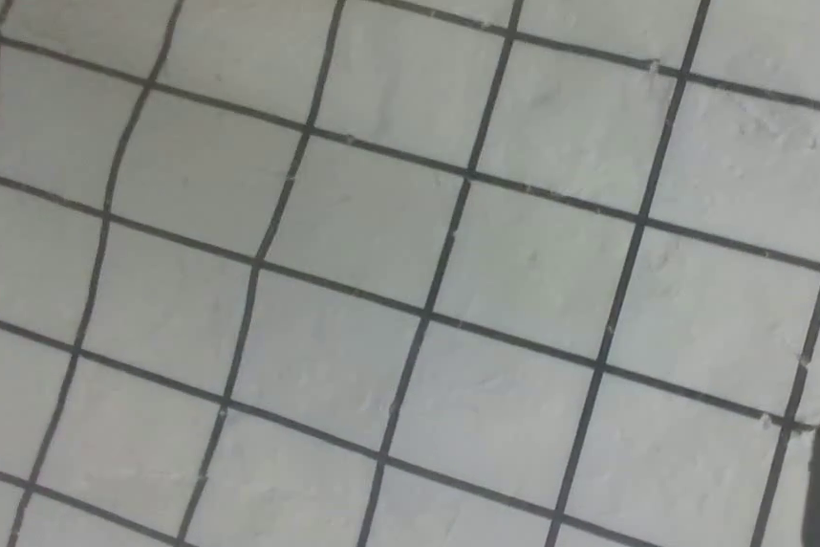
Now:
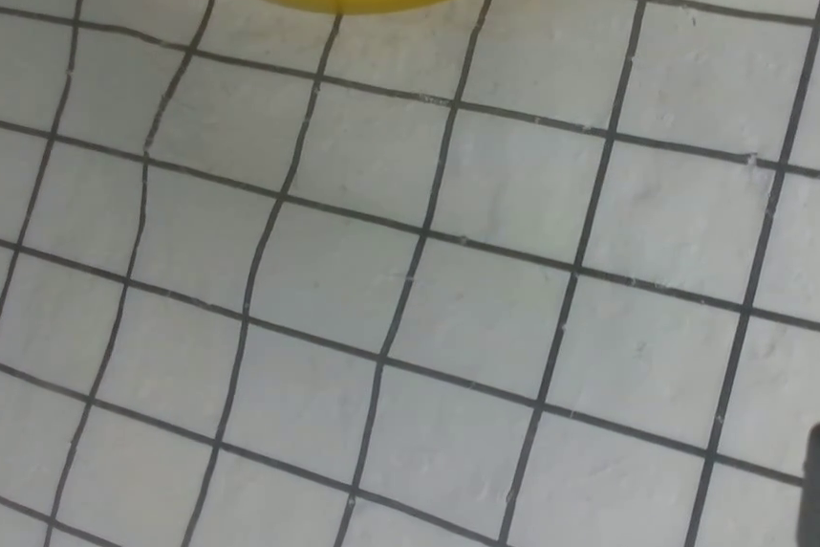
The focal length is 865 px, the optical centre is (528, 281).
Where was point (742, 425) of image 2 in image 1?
[632, 336]
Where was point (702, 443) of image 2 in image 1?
[592, 354]
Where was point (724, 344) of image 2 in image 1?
[618, 255]
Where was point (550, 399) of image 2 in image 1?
[437, 308]
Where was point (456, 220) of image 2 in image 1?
[342, 117]
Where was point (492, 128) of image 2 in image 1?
[384, 20]
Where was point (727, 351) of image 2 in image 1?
[621, 261]
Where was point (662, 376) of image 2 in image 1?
[554, 286]
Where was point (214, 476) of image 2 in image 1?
[73, 386]
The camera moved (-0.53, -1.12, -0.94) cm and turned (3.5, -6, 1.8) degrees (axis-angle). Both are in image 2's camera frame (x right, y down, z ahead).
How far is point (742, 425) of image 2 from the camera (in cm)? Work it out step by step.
Same point in image 1: (632, 336)
Lens distortion: small
Without the rotation = (632, 336) rotated by (-3.5, 6, -1.8) degrees = (729, 386)
Shift in y = 386 - 425 = -39 px
Pixels from centre = 386 - 281 = 105 px
Depth = (focal length * move down - pixels from centre * move ahead) / shift = (865 * (-1.12) - 105 * (-0.94)) / (-39) = (-968.8 - (-98.7)) / (-39) = -870.1 / (-39) = 22.3 cm
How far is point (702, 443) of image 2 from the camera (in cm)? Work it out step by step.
Same point in image 1: (592, 354)
Lens distortion: small
Without the rotation = (592, 354) rotated by (-3.5, 6, -1.8) degrees = (688, 405)
Shift in y = 405 - 443 = -38 px
Pixels from centre = 405 - 281 = 124 px
Depth = (focal length * move down - pixels from centre * move ahead) / shift = (865 * (-1.12) - 124 * (-0.94)) / (-38) = (-968.8 - (-116.56)) / (-38) = -852.24 / (-38) = 22.4 cm
